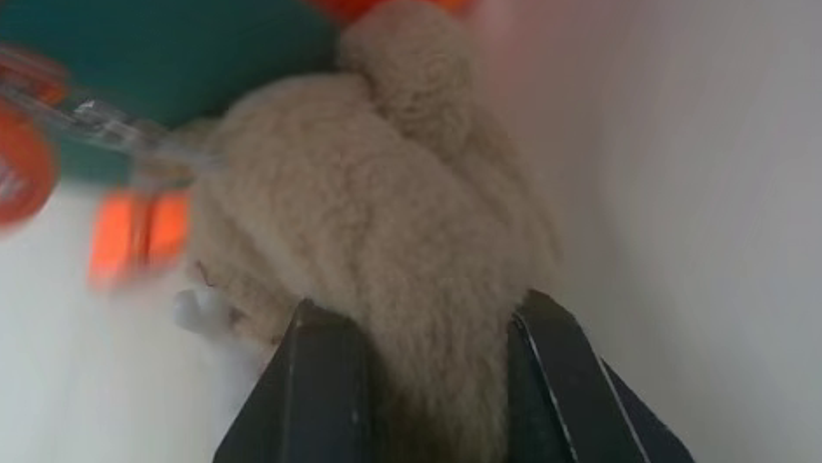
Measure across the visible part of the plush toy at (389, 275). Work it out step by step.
Physical size ≈ 5.5 cm
Edge pixels: (262, 87), (505, 445)
Size in the image = √((505 − 262)² + (445 − 87)²) = 433 px
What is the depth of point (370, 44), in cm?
9.7
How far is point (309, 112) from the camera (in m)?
0.090
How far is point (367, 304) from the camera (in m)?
0.076
